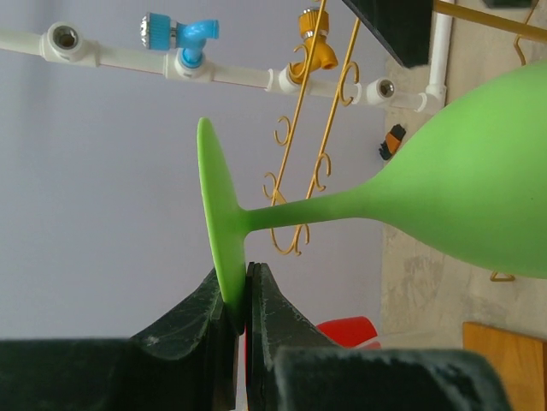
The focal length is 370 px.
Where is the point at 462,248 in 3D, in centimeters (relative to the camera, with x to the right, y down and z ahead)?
(6.3, 1.4, 12.3)

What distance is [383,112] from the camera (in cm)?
82.3

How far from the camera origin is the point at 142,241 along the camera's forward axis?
2.145 feet

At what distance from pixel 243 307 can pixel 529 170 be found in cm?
9.2

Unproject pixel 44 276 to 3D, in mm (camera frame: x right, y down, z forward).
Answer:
(-387, 120, 604)

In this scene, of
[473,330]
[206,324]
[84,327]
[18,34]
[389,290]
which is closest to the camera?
[206,324]

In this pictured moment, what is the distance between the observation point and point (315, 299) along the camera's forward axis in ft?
2.458

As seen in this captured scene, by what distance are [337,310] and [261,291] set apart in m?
0.691

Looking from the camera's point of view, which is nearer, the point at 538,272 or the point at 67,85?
the point at 538,272

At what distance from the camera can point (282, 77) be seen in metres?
0.530

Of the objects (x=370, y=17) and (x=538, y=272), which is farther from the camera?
(x=370, y=17)

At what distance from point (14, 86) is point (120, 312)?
42.7cm

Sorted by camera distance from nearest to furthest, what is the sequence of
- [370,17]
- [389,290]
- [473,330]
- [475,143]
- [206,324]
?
[206,324]
[475,143]
[370,17]
[473,330]
[389,290]

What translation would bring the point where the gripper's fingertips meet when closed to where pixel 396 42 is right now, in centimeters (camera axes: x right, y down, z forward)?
(7.1, -10.5, 3.3)

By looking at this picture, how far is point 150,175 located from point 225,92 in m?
0.216

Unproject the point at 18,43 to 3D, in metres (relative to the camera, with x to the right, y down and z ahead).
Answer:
(-0.310, -0.197, 0.436)

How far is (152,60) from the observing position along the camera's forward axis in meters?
0.490

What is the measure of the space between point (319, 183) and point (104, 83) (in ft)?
1.441

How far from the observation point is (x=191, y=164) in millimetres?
688

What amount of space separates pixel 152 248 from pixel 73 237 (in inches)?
5.26

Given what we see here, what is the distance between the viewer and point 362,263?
785 millimetres

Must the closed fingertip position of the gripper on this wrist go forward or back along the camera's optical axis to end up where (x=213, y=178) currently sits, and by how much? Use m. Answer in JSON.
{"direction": "back", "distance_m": 0.042}

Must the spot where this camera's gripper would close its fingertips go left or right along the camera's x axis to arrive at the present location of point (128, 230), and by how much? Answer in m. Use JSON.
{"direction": "left", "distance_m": 0.247}

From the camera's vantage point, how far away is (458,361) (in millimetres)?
35

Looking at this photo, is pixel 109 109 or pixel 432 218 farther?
pixel 109 109

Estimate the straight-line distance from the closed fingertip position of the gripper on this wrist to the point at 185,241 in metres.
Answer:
0.552

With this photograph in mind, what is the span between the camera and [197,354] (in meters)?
0.067
